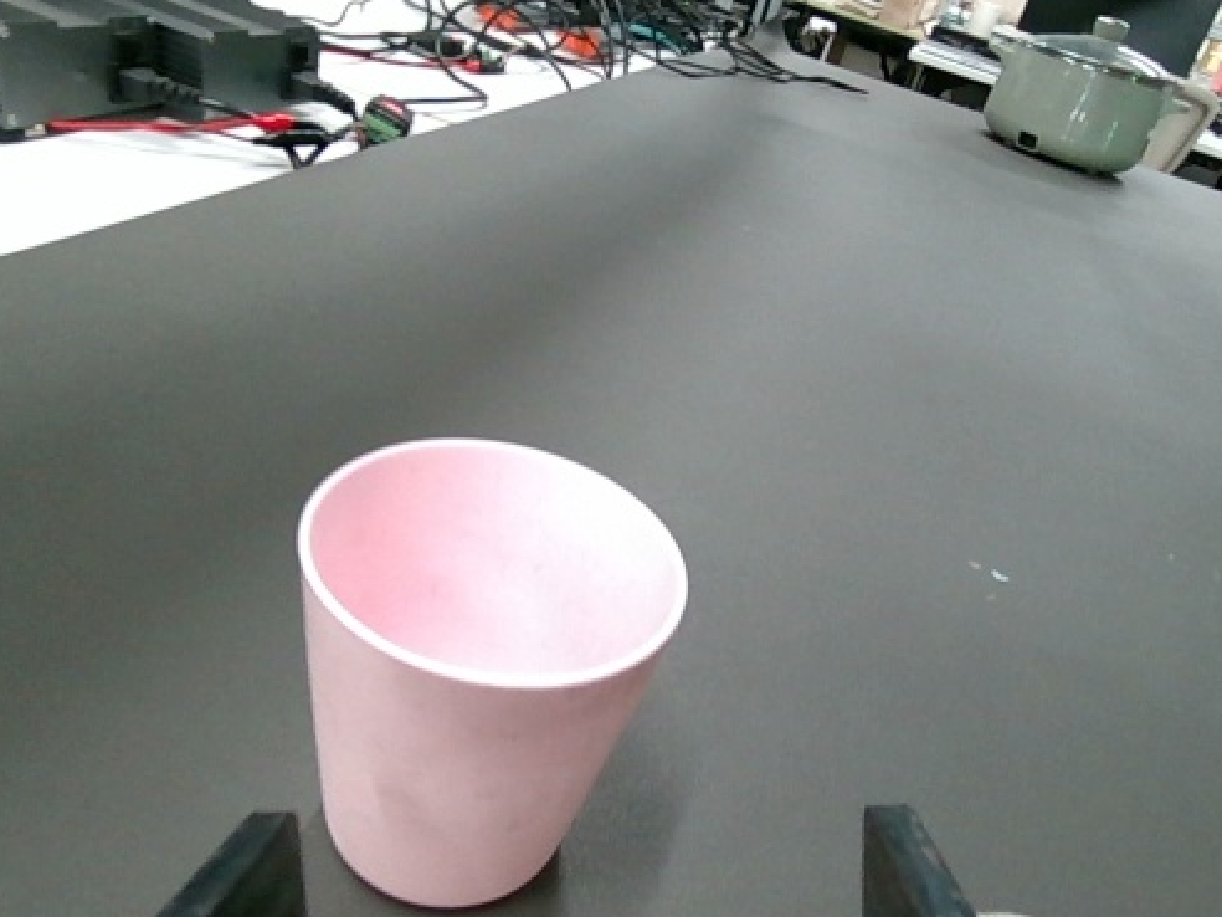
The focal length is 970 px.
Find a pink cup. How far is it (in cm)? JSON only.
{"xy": [495, 592], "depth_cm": 23.0}
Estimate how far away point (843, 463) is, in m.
0.442
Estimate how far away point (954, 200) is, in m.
1.005
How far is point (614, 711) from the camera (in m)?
0.179
